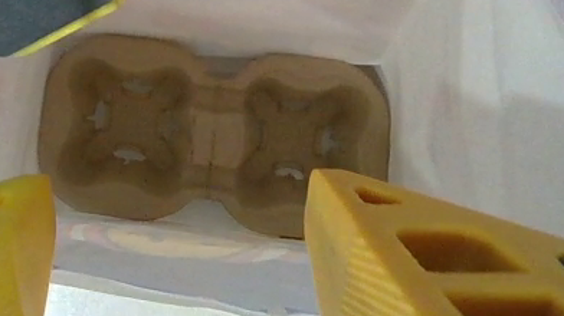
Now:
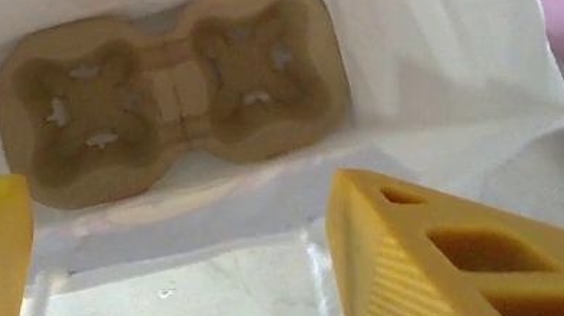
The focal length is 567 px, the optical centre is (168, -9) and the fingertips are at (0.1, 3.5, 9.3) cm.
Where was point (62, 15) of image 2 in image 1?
[134, 26]
